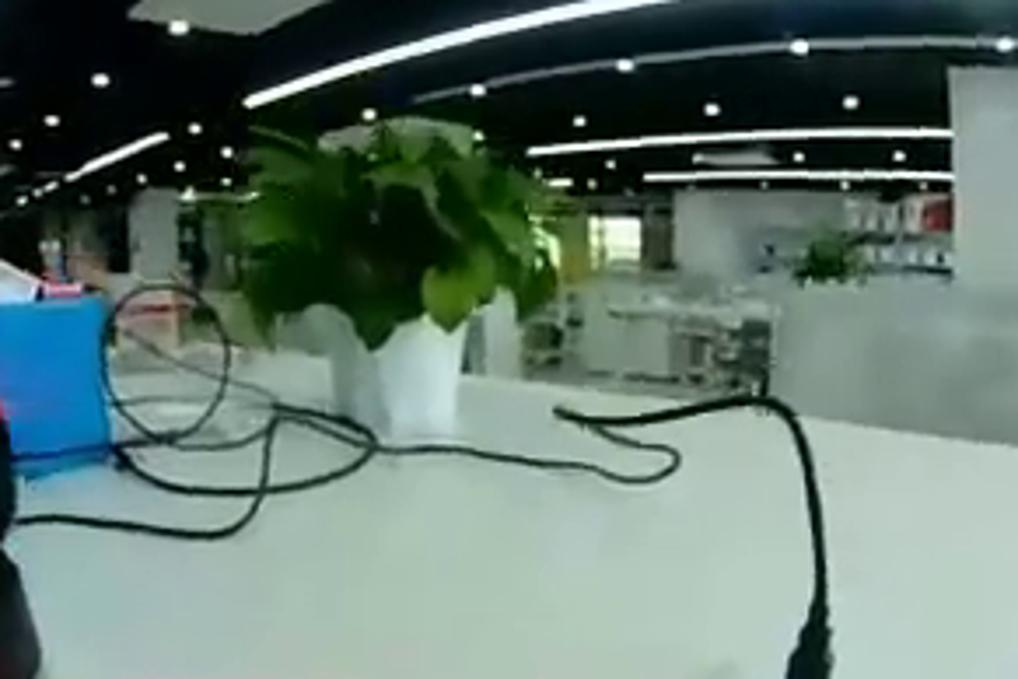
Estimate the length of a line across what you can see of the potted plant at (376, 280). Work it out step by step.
Real size ≈ 29.6 cm
Edges: (243, 280), (554, 280)
Size in pixels = 554 - 243 = 311 px
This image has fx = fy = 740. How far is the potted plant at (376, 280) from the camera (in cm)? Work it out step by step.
Distance from the camera = focal length · real size / size in pixels = 740 · 29.6 / 311 = 70.4 cm
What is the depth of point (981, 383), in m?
0.75
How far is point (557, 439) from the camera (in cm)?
70.9
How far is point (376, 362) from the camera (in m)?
0.72
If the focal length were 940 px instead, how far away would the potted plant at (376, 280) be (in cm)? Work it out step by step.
Distance from the camera = focal length · real size / size in pixels = 940 · 29.6 / 311 = 89.5 cm
